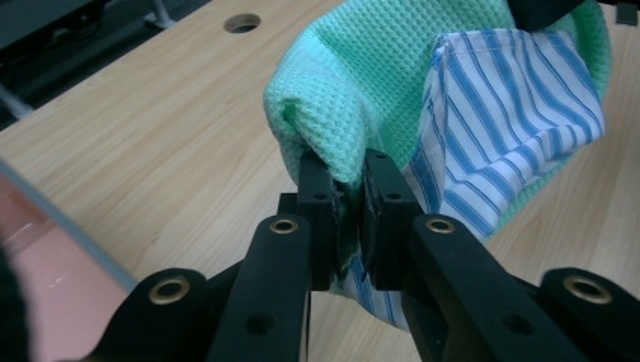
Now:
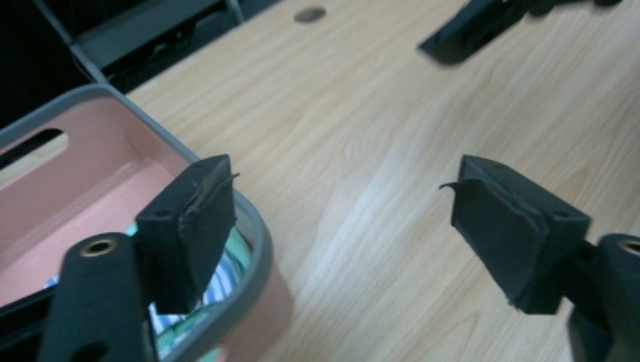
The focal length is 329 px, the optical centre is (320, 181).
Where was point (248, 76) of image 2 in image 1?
[175, 100]
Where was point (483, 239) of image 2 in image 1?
on the gripper
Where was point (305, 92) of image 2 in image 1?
[245, 123]
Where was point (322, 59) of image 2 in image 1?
[261, 80]
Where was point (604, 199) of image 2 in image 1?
[560, 248]
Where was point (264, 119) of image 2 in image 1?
[200, 159]
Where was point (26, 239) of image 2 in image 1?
out of view
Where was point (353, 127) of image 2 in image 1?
hidden
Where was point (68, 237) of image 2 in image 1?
out of view
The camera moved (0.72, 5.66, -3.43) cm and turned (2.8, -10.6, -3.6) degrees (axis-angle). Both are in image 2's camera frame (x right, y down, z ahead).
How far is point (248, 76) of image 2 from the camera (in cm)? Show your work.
Same point in image 1: (175, 100)
Lens distortion: small
Corrected for the turn = (175, 100) rotated by (-2.8, 10.6, 3.6) degrees = (248, 115)
Disparity in y = 115 − 76 = 39 px
Pixels from centre = 115 − 181 = -66 px
Depth = (focal length × move down − pixels from centre × move ahead) ÷ disparity = (329 × 5.66 − (-66) × (-3.43)) ÷ 39 = (1862.14 − 226.38) ÷ 39 = 1635.76 ÷ 39 = 41.9 cm
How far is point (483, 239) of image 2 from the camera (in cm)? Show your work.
Same point in image 1: it moves with the camera, so can't triangulate
Depth ≈ 9.2 cm
